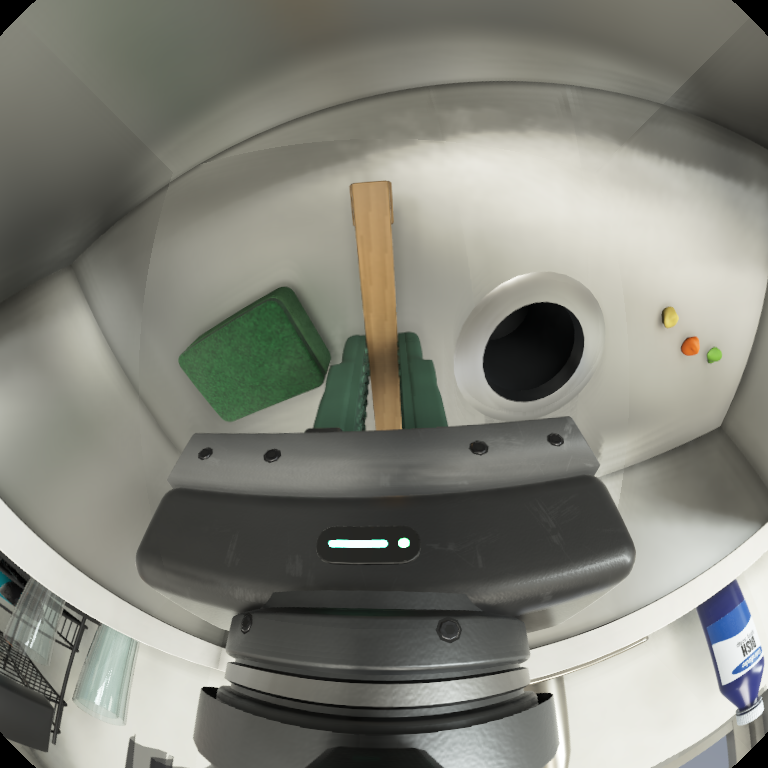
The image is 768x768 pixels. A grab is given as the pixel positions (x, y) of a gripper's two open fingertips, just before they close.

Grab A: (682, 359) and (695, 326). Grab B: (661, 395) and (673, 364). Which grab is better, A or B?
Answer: A

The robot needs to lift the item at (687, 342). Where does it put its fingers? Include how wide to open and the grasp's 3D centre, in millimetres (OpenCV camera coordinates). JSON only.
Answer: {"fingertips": [[671, 340], [701, 344]], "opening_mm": 59, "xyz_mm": [294, -40, 199]}

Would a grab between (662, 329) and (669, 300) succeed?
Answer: Yes

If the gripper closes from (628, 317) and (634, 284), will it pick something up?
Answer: No

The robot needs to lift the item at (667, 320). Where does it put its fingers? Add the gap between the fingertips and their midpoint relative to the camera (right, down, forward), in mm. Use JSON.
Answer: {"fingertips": [[652, 316], [678, 314]], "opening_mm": 38, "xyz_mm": [243, -59, 187]}

